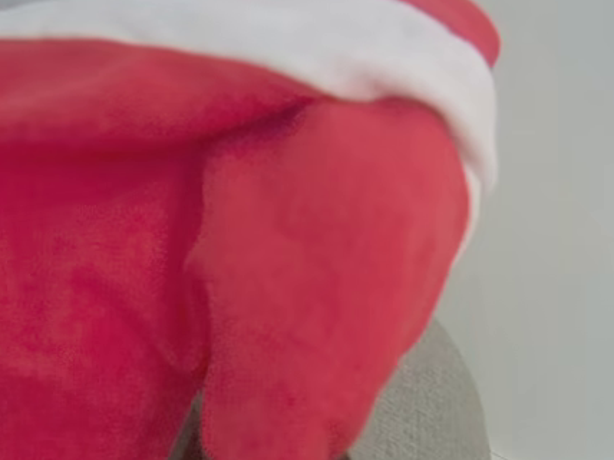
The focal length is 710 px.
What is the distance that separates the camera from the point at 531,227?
402mm

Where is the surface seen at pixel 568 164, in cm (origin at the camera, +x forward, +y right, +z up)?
(36.9, 13.1, 3.1)

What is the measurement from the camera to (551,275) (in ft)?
1.40

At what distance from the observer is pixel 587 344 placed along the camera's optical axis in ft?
1.53

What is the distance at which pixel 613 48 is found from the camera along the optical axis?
12.81 inches

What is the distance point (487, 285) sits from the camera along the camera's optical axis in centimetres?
43.7

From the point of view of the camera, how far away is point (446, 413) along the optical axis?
0.31 meters

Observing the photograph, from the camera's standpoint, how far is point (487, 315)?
0.46m

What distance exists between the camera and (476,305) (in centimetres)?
45.0

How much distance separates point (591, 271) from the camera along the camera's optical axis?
1.379ft
